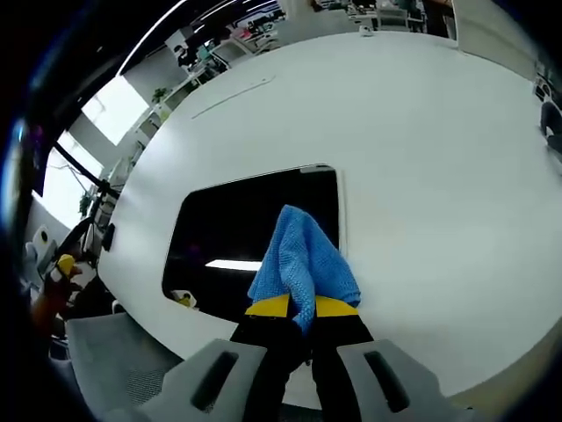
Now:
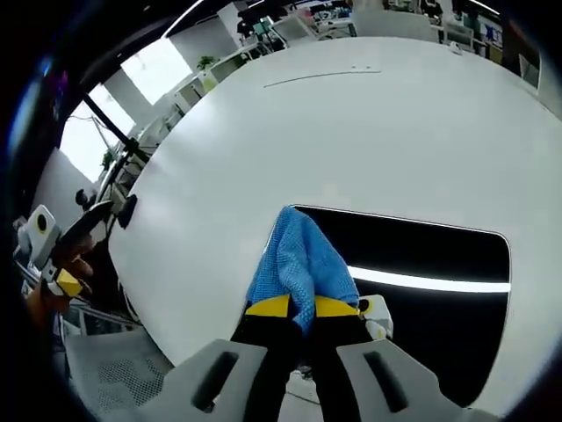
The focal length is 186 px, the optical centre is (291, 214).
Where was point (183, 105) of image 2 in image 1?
[145, 139]
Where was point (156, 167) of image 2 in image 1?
[127, 200]
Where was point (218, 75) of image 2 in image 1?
[172, 105]
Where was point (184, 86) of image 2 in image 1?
[143, 122]
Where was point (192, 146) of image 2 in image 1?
[147, 176]
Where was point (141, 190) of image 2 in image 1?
[117, 220]
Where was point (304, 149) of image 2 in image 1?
[202, 159]
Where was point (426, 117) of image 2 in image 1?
[286, 105]
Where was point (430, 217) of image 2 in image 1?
[261, 173]
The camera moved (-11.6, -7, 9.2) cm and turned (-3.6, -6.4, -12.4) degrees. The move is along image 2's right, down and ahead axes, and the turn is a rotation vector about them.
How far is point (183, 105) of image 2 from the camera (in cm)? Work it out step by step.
Same point in image 1: (145, 139)
Lens distortion: too large to triangulate
Estimated depth ≈ 333.7 cm
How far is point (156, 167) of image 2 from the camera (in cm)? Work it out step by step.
Same point in image 1: (127, 200)
Lens distortion: too large to triangulate
Estimated depth ≈ 43.6 cm
